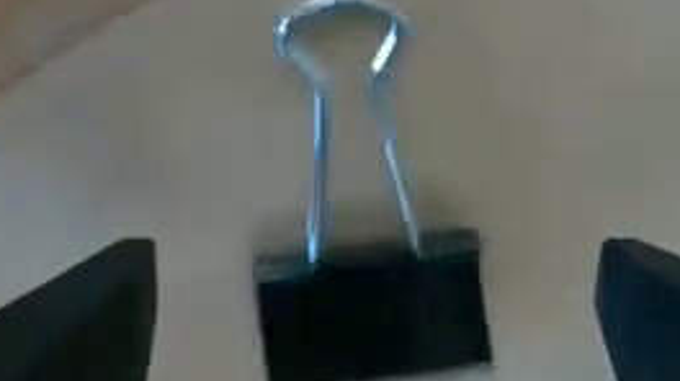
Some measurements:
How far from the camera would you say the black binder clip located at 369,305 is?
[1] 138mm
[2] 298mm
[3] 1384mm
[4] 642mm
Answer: 1
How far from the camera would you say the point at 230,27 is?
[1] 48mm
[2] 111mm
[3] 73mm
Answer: 2
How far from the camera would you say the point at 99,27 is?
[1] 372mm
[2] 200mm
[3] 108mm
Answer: 3
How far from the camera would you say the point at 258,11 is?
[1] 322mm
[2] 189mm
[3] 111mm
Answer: 3
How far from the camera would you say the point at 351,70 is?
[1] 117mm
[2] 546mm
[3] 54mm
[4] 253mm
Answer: 1
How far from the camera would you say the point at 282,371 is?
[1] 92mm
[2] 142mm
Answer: 2
